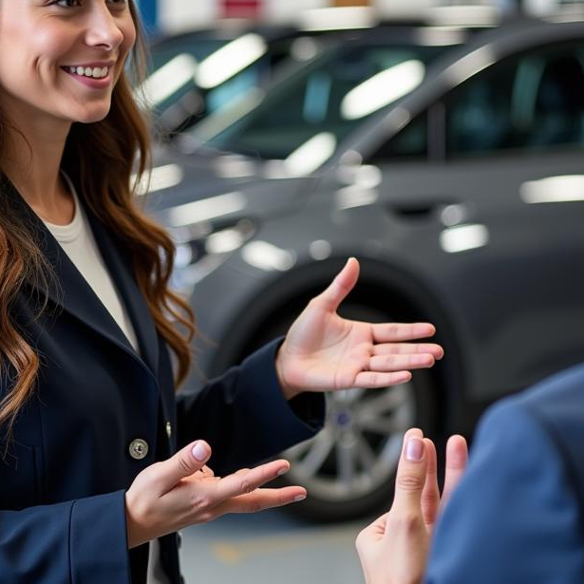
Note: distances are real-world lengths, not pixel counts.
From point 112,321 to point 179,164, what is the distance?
9.05 ft

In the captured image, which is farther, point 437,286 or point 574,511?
point 437,286

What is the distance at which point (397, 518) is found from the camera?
3.78ft

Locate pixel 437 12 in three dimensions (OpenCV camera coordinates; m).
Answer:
(0.54, -1.04, 4.78)

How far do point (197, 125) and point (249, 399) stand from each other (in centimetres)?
318

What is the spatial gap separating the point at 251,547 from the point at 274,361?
2.26 m

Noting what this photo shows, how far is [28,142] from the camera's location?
1724 mm

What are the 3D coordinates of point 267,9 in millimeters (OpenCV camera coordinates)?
(-378, -4273, 19459)

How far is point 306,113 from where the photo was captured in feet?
14.7

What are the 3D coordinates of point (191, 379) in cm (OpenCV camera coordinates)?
(-29, 25, 379)

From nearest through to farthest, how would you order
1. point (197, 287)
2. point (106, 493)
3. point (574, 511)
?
point (574, 511) < point (106, 493) < point (197, 287)

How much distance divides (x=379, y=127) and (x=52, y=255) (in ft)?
8.63

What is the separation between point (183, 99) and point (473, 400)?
1916mm

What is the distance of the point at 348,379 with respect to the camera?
1.79 meters

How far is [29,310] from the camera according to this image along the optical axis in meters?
1.57

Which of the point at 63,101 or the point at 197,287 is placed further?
the point at 197,287

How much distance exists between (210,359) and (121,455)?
2204mm

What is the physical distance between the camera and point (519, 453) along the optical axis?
81cm

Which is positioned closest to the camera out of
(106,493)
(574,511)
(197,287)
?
(574,511)

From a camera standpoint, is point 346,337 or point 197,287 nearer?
point 346,337

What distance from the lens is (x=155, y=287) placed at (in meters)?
1.93

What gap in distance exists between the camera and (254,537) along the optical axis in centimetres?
410

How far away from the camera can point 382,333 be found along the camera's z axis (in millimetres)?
1824
